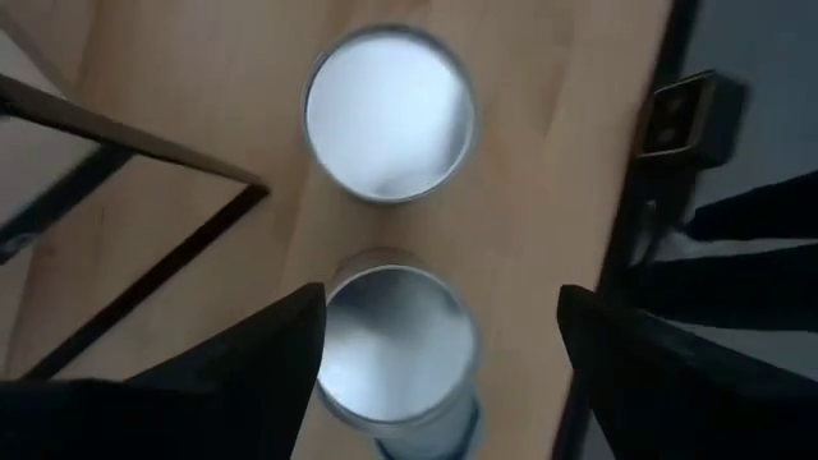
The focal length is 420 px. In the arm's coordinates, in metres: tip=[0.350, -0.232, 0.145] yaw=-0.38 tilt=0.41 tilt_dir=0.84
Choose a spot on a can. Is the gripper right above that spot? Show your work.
Can: pixel (398, 339)
Going straight down, the gripper lands at: (419, 288)
Gap right in the picture ≈ -0.008 m
Gap up in the picture ≈ -0.020 m
Picture right, in the arm's axes = (cos(yaw), sin(yaw)) = (cos(-0.38), sin(-0.38)) = (0.929, -0.371)
Picture up, in the arm's axes = (-sin(yaw), cos(yaw)) = (0.371, 0.929)
Move = gap right × picture right + gap up × picture up = -0.008 × (0.929, -0.371) + (-0.020) × (0.371, 0.929) = (-0.015, -0.016) m
Target = tip + move = (0.350, -0.232) + (-0.015, -0.016) = (0.335, -0.248) m
Distance to move = √((-0.015)² + (-0.016)²) = 0.022 m
Lined up (within 0.02 m)? 0.022 ≥ 0.02, so no
